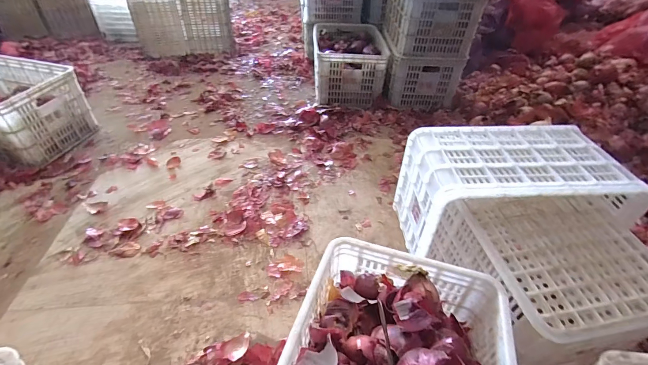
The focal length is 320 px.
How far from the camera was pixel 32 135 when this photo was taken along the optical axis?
3.247 feet

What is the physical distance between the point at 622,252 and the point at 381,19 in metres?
1.282

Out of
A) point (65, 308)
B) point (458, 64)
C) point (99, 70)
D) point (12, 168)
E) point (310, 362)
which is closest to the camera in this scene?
point (310, 362)

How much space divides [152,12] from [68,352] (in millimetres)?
1413

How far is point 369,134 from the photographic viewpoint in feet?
4.500

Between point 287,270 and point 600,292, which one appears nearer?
point 600,292

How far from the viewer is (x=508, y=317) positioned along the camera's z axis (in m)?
0.563

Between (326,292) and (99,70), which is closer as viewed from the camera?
(326,292)

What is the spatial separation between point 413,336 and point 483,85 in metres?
1.260

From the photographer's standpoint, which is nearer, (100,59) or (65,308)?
(65,308)

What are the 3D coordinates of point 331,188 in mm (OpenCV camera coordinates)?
(27, 21, 1149)

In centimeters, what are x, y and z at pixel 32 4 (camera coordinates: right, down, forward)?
(-128.1, -78.1, 142.1)

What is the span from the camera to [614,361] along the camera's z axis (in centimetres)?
50.8

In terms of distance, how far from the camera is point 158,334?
0.756 metres

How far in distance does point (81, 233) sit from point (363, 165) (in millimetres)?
917

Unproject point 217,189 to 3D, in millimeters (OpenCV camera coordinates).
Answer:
(-360, 23, 1098)

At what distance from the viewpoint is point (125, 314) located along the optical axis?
30.59 inches

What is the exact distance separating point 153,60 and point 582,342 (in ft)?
5.921

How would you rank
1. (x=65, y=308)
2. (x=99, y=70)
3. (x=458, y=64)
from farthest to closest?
1. (x=99, y=70)
2. (x=458, y=64)
3. (x=65, y=308)

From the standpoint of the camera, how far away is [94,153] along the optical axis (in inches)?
43.77

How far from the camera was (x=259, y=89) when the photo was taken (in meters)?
1.521

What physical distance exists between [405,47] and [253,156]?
733mm

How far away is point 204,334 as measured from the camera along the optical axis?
2.514ft
